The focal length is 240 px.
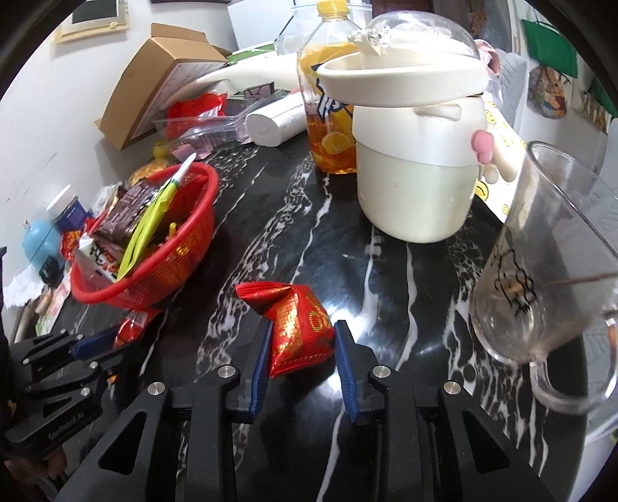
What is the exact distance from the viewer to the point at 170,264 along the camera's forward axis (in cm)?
14.9

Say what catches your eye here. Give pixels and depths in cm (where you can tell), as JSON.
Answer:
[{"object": "glass mug", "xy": [541, 270]}, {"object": "white lidded pot", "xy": [417, 165], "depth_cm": 11.4}]

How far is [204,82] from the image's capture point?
333 mm

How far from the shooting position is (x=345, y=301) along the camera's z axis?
0.15m

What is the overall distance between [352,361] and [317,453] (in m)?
0.07

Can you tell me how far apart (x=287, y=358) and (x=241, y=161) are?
1.019 ft

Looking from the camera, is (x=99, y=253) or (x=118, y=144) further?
(x=118, y=144)

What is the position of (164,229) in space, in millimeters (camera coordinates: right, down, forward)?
(-116, -28, 174)

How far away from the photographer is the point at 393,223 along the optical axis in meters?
0.16

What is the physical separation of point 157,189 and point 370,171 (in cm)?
20.0

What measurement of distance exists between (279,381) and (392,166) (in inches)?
5.64

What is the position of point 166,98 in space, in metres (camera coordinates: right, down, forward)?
(-0.273, -0.328, 0.328)

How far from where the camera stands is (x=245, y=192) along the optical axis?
0.26 metres

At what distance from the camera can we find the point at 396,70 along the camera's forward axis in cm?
7.1

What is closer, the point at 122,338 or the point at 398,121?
the point at 398,121

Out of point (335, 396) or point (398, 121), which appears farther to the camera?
point (335, 396)

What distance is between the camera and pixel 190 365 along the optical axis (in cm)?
14.2

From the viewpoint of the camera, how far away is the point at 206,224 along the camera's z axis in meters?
0.17
